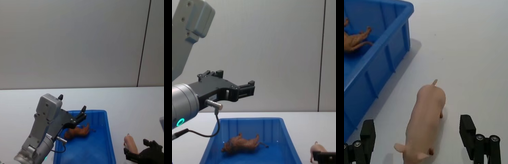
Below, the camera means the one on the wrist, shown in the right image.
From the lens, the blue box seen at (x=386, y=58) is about 26 centimeters away.
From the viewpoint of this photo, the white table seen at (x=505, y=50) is 32 centimeters away.
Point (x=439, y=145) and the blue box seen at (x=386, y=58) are 12 centimeters apart.
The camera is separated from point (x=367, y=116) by 25 centimeters.
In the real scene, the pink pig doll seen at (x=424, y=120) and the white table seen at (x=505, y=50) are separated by 19 centimeters, point to point.
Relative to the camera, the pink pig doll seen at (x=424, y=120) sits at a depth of 19 centimeters.
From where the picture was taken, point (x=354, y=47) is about 29 centimeters away.
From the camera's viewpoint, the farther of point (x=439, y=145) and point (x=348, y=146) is point (x=439, y=145).
